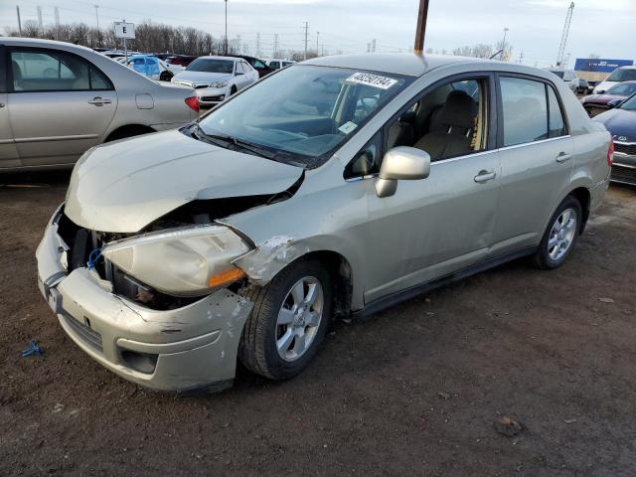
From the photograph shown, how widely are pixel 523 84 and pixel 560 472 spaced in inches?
111

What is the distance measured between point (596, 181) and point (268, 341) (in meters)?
3.63

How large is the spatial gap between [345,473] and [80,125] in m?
5.06

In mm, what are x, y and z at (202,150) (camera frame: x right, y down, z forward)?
(-680, -517, 3211)

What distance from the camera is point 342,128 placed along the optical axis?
127 inches

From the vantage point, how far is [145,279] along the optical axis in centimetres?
244

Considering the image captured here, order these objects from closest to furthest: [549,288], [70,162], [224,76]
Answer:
[549,288], [70,162], [224,76]

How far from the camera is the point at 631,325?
4008mm

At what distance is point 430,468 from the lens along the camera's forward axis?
2.46 meters

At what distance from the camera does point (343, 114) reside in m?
3.36

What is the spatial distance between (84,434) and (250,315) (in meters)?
0.92

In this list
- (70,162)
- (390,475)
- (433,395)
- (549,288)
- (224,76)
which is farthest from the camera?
(224,76)

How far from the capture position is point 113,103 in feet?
20.2

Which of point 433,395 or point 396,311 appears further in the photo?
point 396,311

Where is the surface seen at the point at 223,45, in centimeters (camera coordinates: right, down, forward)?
(-1280, -2607, 7369)

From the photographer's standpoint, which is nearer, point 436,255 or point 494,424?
point 494,424

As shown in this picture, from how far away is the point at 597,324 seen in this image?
3.99 m

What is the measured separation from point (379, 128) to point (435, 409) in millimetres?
1574

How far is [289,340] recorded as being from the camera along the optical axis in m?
2.91

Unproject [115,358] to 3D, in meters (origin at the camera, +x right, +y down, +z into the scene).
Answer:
(-0.93, 0.55, 2.52)

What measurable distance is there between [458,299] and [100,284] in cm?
265

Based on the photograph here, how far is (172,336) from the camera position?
240 centimetres

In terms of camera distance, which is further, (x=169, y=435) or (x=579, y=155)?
(x=579, y=155)
